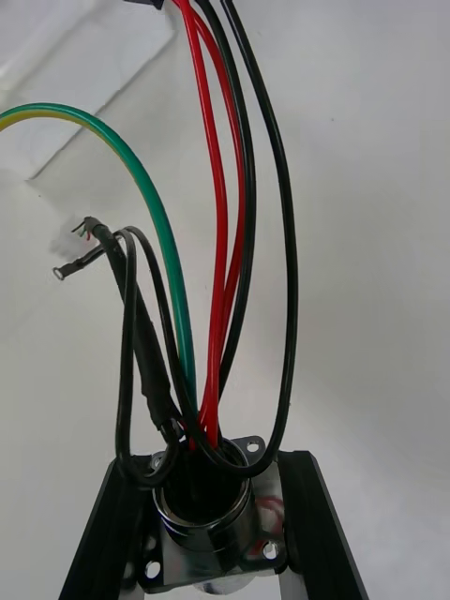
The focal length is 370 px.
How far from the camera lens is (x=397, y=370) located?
0.252 m

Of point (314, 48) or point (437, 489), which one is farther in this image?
point (314, 48)

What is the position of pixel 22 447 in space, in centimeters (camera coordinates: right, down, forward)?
(-19.1, 14.3, 34.8)

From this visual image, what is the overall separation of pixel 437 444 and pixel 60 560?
12.29 inches

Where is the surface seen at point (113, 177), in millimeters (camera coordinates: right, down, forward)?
(-113, -127, 383)

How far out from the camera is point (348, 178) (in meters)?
0.296

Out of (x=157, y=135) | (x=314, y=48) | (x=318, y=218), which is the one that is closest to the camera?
(x=318, y=218)

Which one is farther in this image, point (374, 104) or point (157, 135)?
point (157, 135)

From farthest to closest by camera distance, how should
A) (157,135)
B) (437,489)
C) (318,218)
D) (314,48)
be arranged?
(157,135), (314,48), (318,218), (437,489)

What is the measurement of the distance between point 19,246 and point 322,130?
1.110ft

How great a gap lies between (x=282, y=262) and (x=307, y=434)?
0.132 metres

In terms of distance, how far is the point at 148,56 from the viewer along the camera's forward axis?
1.315 feet

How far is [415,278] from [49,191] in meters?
0.382

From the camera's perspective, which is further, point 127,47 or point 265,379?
point 127,47

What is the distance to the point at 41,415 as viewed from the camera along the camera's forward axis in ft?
1.146

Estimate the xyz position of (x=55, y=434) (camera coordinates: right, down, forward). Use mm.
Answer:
(-154, 126, 339)

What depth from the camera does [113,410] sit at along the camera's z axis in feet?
1.059

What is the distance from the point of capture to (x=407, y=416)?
0.243 m

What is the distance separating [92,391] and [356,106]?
34.0 cm

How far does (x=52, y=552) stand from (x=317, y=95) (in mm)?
461

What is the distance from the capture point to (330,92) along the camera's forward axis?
319 millimetres

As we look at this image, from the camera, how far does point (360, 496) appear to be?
0.795 ft

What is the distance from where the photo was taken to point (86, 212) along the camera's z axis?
1.266 feet
